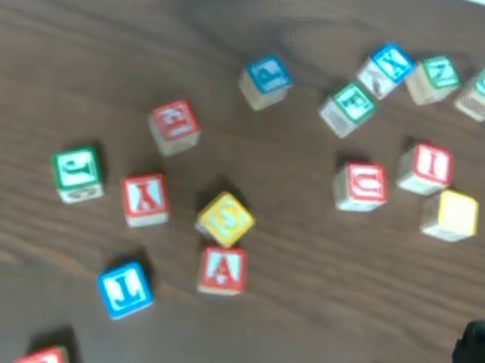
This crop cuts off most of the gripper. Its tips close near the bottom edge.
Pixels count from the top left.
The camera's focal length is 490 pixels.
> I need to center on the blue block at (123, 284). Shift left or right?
For alignment with the blue block at (123, 284), the direction of travel is left.
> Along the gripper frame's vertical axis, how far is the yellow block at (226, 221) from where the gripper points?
The up/down move of the end effector in its own frame that lines it up with the yellow block at (226, 221) is 11 cm down.
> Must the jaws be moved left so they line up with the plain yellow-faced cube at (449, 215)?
no
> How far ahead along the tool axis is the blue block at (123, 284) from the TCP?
Moving straight along its axis, the tool tip reaches the level of the blue block at (123, 284) after 20 cm.
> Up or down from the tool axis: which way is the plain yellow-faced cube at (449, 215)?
For pointing at the plain yellow-faced cube at (449, 215), the required vertical shift in the gripper's own frame is down.
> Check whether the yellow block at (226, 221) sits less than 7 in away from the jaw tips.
no
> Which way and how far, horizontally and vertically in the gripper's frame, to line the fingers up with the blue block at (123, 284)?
The in-plane displacement from the gripper axis to the blue block at (123, 284) amounts to 7 cm left and 14 cm down.
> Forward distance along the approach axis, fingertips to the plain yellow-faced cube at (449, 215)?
Moving straight along its axis, the tool tip reaches the level of the plain yellow-faced cube at (449, 215) after 26 cm.
